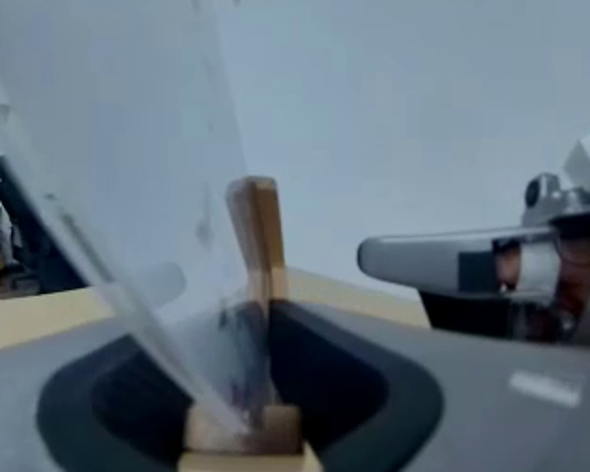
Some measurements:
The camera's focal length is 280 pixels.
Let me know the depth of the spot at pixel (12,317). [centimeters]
42.7 cm.

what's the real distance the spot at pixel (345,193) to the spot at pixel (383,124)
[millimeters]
268 mm.

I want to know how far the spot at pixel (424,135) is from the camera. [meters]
0.859 m.

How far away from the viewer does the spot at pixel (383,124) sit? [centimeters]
90.9 cm.

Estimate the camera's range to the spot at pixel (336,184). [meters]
1.018 m.

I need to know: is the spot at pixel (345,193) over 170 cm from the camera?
No.

